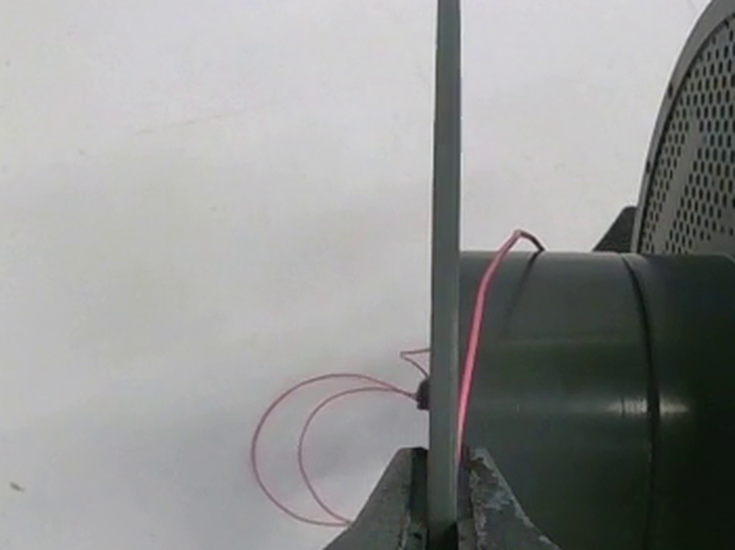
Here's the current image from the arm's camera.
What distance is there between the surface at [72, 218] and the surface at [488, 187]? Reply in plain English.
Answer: Measured point to point, the surface at [72, 218] and the surface at [488, 187] are 24.1 centimeters apart.
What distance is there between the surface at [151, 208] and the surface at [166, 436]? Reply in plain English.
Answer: Measured point to point, the surface at [151, 208] and the surface at [166, 436] are 13.0 centimeters apart.
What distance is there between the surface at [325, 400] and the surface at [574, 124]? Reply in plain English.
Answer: Measured point to point, the surface at [325, 400] and the surface at [574, 124] are 25.4 centimeters apart.
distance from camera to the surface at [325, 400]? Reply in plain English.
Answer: The image puts the surface at [325, 400] at a depth of 49.4 centimeters.
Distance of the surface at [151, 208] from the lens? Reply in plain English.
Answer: Relative to the camera, the surface at [151, 208] sits at a depth of 52.3 centimeters.
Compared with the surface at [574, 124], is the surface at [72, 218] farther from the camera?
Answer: No
